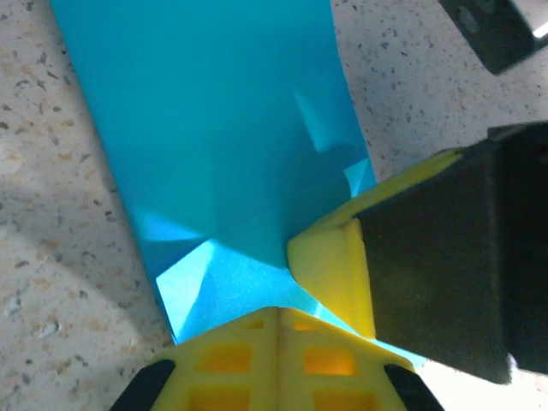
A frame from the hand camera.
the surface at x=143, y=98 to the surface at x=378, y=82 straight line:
9.9 cm.
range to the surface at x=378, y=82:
14.6 cm.
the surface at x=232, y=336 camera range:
7.4 cm.
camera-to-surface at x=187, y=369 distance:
6.2 cm.
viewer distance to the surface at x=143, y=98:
10.1 cm.
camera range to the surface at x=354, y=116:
13.8 cm.
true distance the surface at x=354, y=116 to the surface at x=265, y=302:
8.3 cm.
